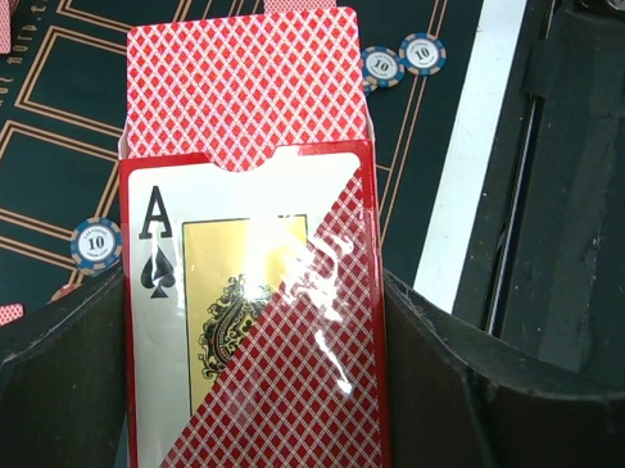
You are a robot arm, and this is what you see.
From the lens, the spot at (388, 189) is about 41.3 centimeters away.
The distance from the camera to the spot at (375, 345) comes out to 8.8 centimeters.
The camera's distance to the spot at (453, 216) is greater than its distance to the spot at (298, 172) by 28.8 centimeters.
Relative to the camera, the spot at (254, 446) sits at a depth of 12.2 centimeters.
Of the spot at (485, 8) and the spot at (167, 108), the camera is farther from the spot at (485, 8).
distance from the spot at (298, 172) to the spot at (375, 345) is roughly 5.4 centimeters
